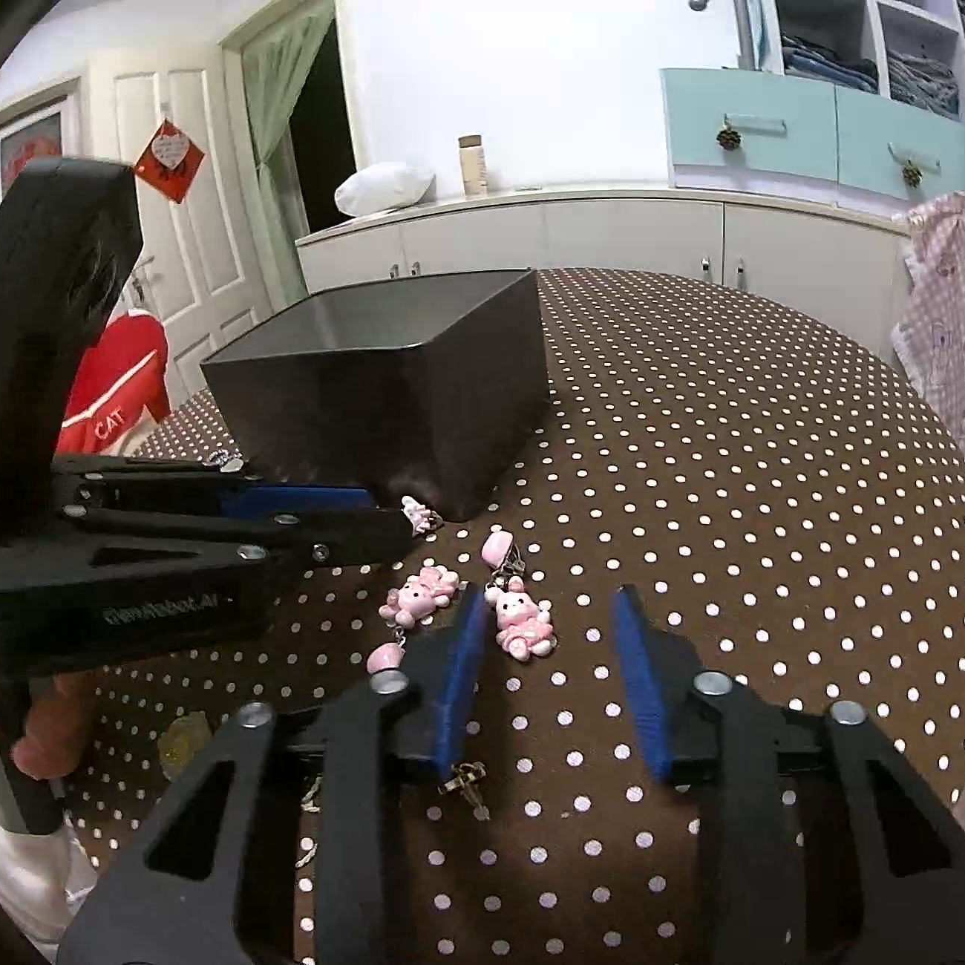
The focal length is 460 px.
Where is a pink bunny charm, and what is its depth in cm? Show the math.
Pixel: (525, 635)
Endpoints: (498, 624), (548, 611)
Size in the image = √((548 − 498)² + (624 − 611)²) = 52 px
True size ≈ 1.4 cm
Depth = focal length × true size ÷ size in the image = 460 × 1.4 ÷ 52 = 12.4 cm
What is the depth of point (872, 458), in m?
0.162
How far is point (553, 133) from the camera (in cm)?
107.6
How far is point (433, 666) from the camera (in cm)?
8.0
